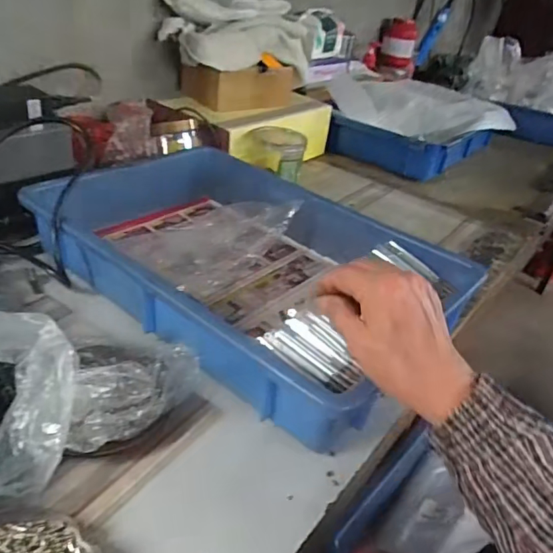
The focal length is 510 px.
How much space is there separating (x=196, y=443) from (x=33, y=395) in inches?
4.99

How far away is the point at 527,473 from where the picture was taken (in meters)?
0.283

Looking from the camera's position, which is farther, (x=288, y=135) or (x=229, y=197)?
(x=288, y=135)

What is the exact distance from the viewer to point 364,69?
1320mm

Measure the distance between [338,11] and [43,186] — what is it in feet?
3.080

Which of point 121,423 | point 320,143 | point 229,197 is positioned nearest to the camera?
point 121,423

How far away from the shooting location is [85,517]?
341 mm

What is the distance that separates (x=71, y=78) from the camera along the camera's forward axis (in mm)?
730

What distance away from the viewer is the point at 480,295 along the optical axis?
648 mm

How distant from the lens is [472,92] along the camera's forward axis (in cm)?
140.9

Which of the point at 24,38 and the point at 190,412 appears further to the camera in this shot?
the point at 24,38

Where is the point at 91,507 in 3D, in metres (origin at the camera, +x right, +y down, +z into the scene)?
(-0.126, 0.157, 0.348)

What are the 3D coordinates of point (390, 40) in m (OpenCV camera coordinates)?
(0.312, -0.647, 1.403)

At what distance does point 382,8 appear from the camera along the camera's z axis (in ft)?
4.707

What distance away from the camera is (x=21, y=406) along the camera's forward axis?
36.1cm

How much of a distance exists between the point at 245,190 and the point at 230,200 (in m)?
0.031

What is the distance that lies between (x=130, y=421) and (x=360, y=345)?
193 millimetres

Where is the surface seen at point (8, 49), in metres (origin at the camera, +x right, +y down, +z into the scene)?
(-0.353, -0.299, 0.674)

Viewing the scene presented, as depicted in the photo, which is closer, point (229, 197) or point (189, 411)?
point (189, 411)

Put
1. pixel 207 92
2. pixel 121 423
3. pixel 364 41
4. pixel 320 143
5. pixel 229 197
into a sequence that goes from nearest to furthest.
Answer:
pixel 121 423 → pixel 229 197 → pixel 207 92 → pixel 320 143 → pixel 364 41

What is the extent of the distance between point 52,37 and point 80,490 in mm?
626

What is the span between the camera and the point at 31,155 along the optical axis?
0.640 metres

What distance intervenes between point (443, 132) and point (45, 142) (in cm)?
74.2
